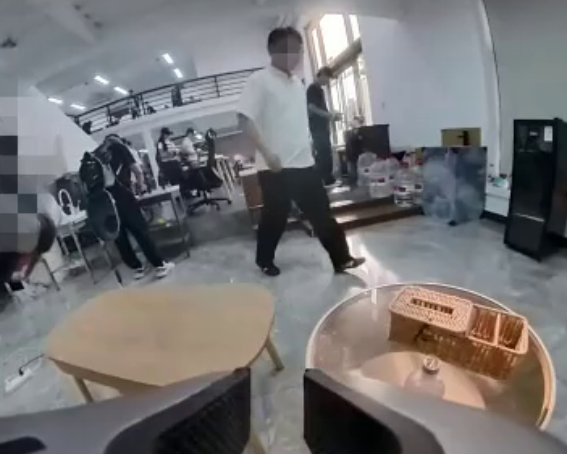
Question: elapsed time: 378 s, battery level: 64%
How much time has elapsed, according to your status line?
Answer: The elapsed time is 378 s.

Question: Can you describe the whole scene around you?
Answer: You are in a bright indoor workspace with a shiny grey floor, where several people are standing, walking or bending near desks. In front of your gripper are a light wooden table or stool and a round glass-topped table holding a woven container. Farther back there are office chairs, a railing on an upper level, tall windows and some large plastic water bottles near a few steps.

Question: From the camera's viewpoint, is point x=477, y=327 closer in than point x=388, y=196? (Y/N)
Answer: Y.

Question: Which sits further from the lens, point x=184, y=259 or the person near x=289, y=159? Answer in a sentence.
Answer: From the camera's viewpoint, the farther of the person near x=289, y=159 and point x=184, y=259 is point x=184, y=259.

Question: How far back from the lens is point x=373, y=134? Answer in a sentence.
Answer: The picture puts point x=373, y=134 at a depth of 3.81 m.

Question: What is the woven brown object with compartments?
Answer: A wicker basket or tissue box

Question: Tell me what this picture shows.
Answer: A wide-angle view of an open office space with a person in a white shirt walking past, others near desks, and two low tables close to the gripper.

